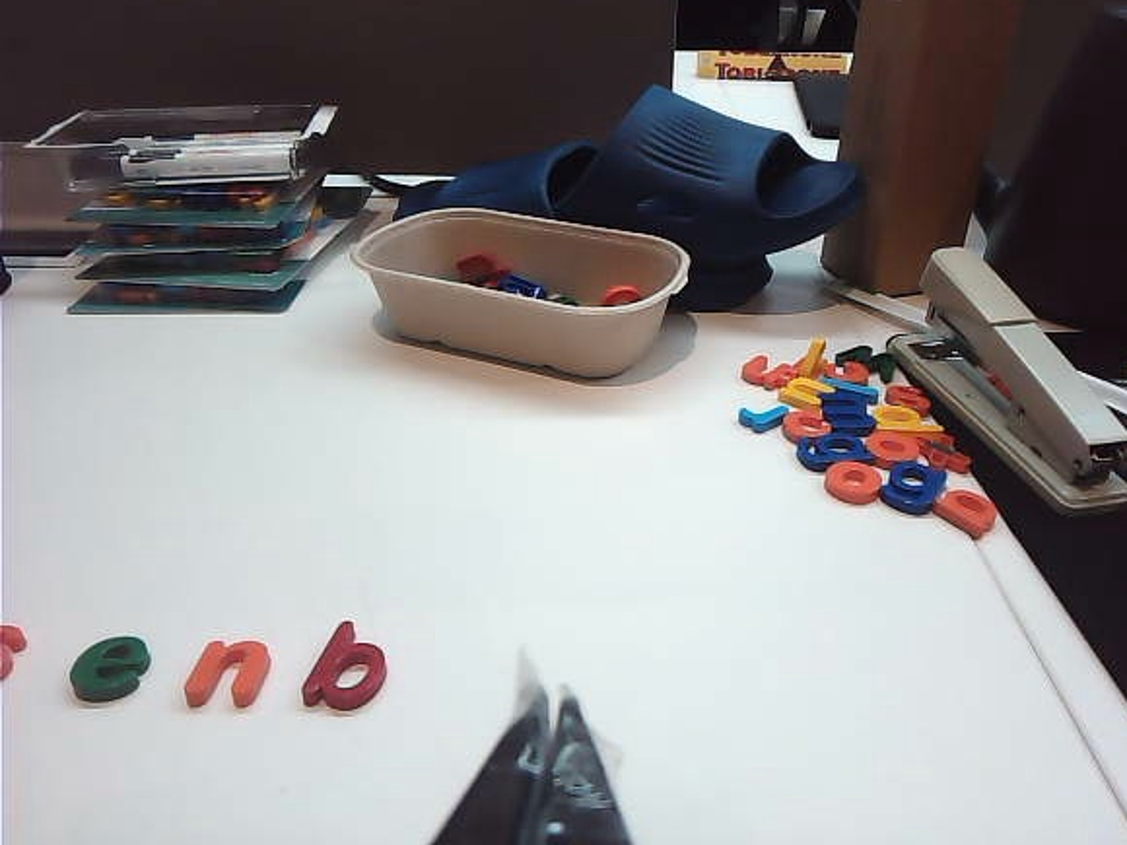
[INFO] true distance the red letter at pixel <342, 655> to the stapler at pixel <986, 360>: 31.4 centimeters
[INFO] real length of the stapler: 14.3 centimeters
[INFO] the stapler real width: 5.3 centimeters
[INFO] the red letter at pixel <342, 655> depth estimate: 29.6 centimeters
